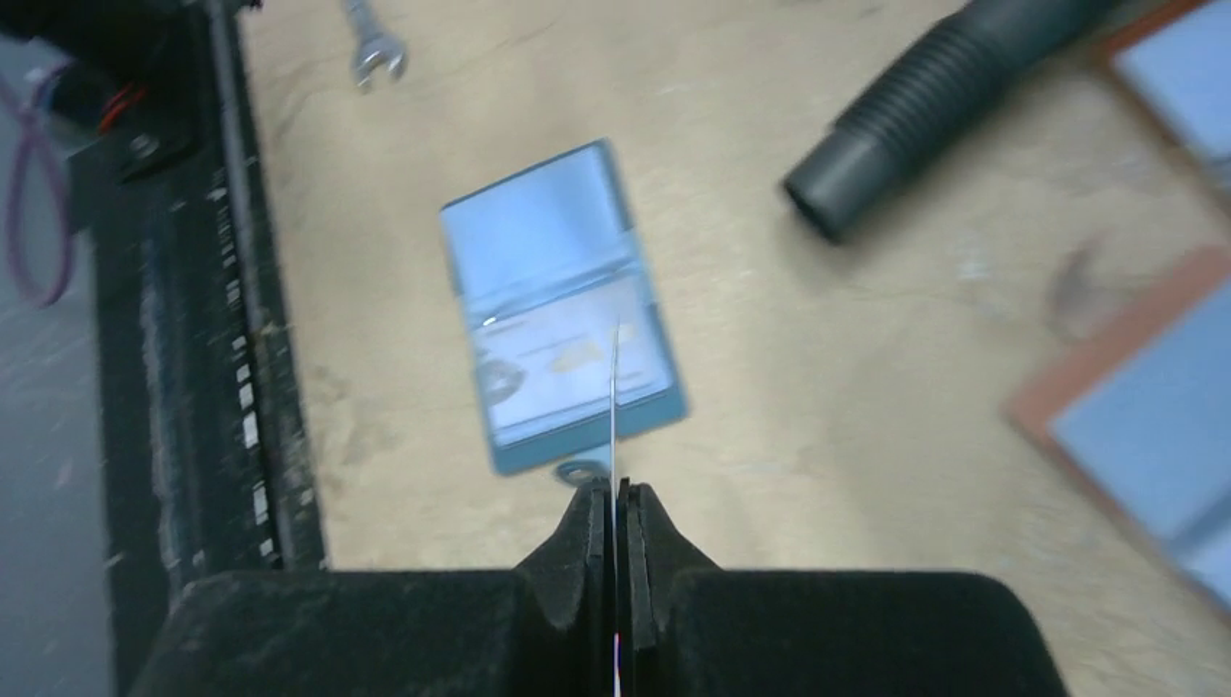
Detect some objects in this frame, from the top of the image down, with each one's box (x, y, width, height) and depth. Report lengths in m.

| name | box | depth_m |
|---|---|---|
| metal wrench | [343, 0, 63, 90] | 0.410 |
| black corrugated hose | [782, 0, 337, 244] | 0.258 |
| blue tray | [441, 141, 246, 334] | 0.330 |

